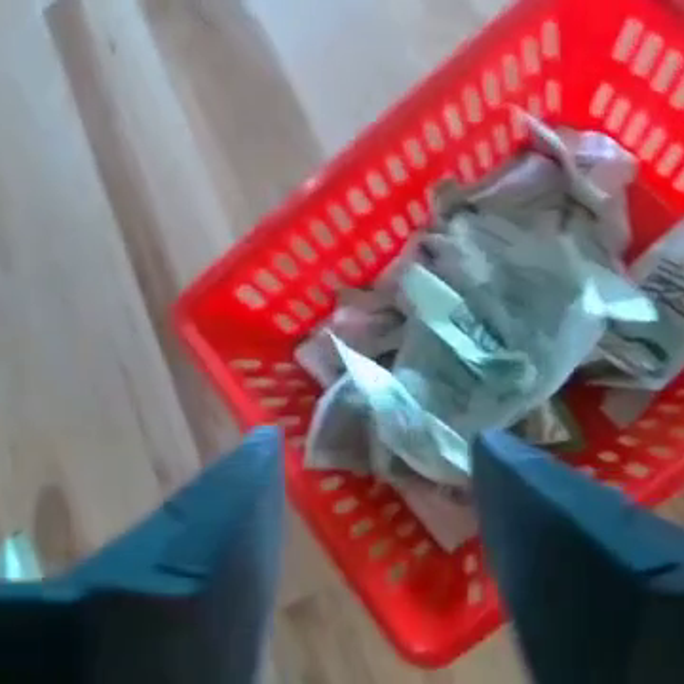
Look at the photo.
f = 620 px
wrist camera: gripper needs up or down to point at the red basket at (363, 257)? Answer: Up, as the camera sees it.
What is the projected distance from the fingertips to the red basket at (363, 257) along the approach direction? Answer: 3.8 inches from the fingertips.
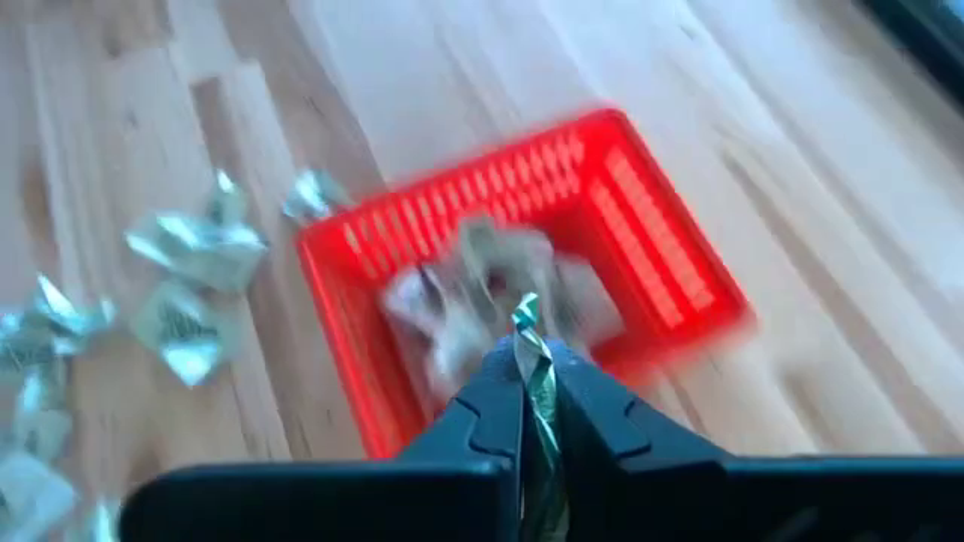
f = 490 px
What is the projected distance from the fingertips to the bin at (604, 226) along the approach direction? Answer: 5.6 inches from the fingertips.
